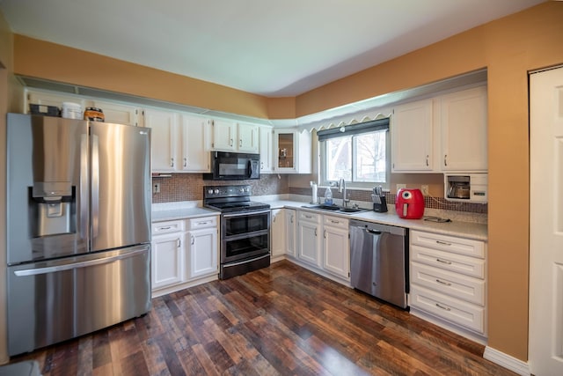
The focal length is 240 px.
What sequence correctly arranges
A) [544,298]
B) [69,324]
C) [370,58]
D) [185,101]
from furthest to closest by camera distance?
[185,101], [370,58], [69,324], [544,298]

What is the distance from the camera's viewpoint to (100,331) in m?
2.21

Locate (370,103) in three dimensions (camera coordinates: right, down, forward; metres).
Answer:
(1.06, -1.00, 2.88)

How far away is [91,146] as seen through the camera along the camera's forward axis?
208 cm

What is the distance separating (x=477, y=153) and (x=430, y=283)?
125 centimetres

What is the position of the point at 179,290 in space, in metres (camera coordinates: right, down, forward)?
(-1.26, 1.25, 2.97)

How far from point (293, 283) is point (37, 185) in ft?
8.88

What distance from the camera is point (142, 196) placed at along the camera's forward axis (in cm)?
237

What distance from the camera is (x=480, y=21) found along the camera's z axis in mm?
1885

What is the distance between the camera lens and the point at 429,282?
2.28 m

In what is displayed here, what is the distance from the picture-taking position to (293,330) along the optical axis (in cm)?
219

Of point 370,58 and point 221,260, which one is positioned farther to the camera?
point 221,260

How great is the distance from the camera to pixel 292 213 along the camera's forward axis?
12.4ft

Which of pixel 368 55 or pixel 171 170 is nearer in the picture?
pixel 368 55

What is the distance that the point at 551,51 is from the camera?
1.60 meters

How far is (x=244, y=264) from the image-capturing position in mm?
3416

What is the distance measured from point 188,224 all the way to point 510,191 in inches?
122

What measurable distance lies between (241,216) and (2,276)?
2216 millimetres

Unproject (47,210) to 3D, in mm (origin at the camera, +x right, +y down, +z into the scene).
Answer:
(-1899, 185, 1961)

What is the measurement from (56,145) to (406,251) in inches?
129

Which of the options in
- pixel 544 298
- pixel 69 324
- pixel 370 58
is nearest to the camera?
pixel 544 298

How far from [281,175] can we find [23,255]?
3478 mm
